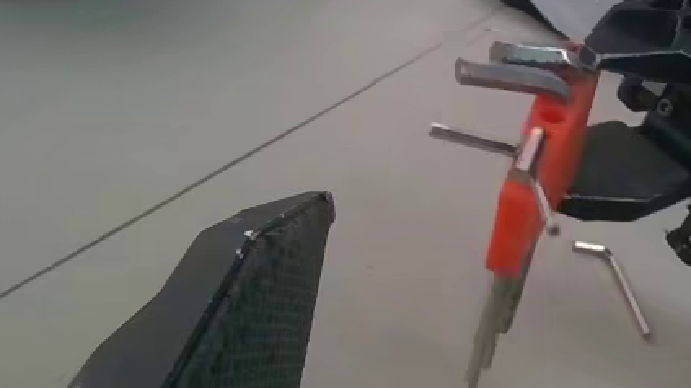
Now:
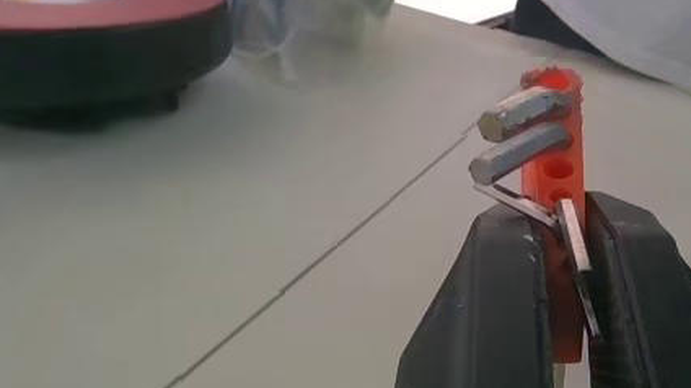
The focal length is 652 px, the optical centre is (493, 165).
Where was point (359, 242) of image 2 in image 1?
[282, 143]
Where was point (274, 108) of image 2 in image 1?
out of view
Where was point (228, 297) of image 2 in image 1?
[146, 171]
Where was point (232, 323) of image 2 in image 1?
[147, 195]
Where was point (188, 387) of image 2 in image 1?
[97, 245]
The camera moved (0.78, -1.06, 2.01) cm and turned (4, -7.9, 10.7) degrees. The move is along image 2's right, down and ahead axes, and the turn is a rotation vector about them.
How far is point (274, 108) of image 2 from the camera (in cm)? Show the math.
Same point in image 1: out of view, so can't triangulate
Depth by eye ≈ 48.0 cm
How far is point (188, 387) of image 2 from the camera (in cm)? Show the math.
Same point in image 1: (97, 245)
Lens distortion: small
Without the rotation = (97, 245) rotated by (-4, 7.9, -10.7) degrees = (230, 345)
Disparity in x = 230 − 188 = 42 px
Pixels from centre = 230 − 493 = -263 px
Depth = (focal length × move right − pixels from centre × move ahead) / disparity = (652 × 0.78 − (-263) × 2.01) / 42 = (508.56 − (-528.63)) / 42 = 1037.19 / 42 = 24.7 cm
